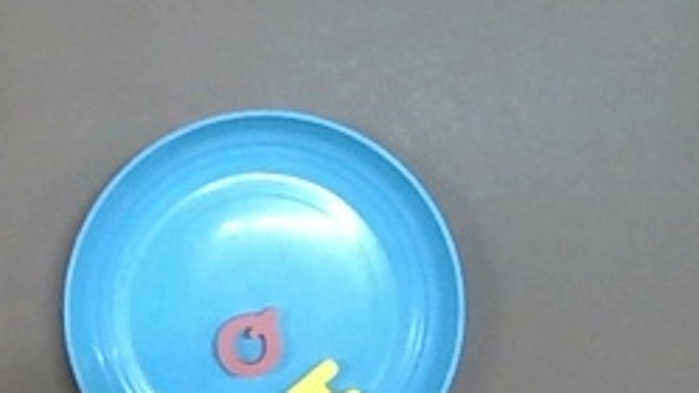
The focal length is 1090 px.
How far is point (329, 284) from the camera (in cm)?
55.2
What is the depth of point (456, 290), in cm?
53.3
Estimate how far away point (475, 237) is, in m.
0.556
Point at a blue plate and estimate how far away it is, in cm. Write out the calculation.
Location: (265, 304)
Opposite edges: (65, 310), (464, 310)
Apparent size = 464 - 65 = 399 px
Actual size ≈ 19.7 cm
Distance = focal length × actual size / apparent size = 1090 × 19.7 / 399 = 53.8 cm
